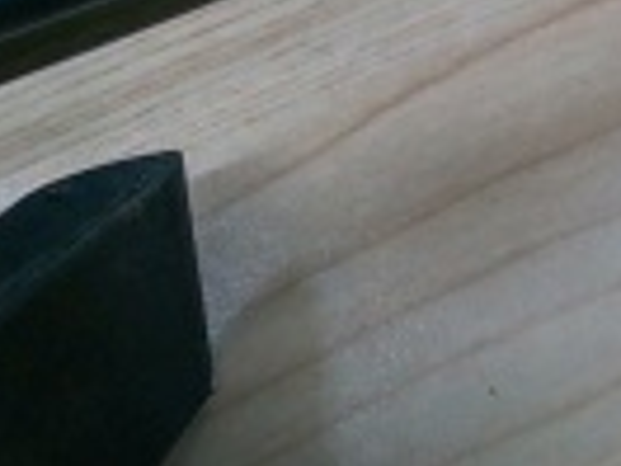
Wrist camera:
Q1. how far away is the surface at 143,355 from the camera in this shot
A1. Around 85 millimeters

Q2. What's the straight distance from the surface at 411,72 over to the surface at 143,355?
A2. Around 52 millimeters

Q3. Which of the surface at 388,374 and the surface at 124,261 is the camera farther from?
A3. The surface at 388,374

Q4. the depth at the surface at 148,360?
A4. Around 87 millimeters

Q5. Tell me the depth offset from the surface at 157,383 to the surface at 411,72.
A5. Around 34 millimeters

